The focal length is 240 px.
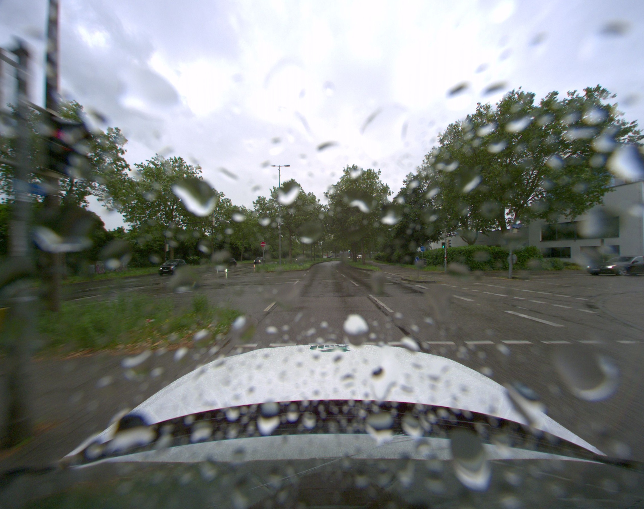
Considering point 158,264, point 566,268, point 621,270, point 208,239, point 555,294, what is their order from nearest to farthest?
point 555,294, point 621,270, point 566,268, point 158,264, point 208,239

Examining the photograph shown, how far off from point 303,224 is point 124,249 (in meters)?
23.6

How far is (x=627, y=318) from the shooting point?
6.01 m

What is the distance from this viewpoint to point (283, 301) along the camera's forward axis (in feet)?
26.5

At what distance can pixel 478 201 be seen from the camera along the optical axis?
80.9 ft

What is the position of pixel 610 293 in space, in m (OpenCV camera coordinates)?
(11.77, 1.64, 9.98)

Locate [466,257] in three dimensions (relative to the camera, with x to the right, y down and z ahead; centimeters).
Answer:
(1367, 47, 2359)

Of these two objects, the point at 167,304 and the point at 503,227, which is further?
the point at 503,227

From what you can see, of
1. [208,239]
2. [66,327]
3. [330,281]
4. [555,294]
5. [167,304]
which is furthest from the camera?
[208,239]

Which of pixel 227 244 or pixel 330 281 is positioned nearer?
pixel 330 281

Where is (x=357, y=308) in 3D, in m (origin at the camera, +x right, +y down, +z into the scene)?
(0.90, 1.57, 6.94)

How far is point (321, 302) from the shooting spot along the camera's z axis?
778cm

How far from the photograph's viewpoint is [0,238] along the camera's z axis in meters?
18.2

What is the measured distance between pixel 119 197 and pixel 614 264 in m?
39.8

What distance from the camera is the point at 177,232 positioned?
1313 inches

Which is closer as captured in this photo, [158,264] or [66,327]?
[66,327]

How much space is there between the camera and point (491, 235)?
1711 inches

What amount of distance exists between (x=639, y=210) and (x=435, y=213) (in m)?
21.1

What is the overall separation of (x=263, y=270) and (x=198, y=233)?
2183cm

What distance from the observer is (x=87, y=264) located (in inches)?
1060

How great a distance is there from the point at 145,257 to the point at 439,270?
42.0 meters

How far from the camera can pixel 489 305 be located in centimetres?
732

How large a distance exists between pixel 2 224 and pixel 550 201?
45.0 m
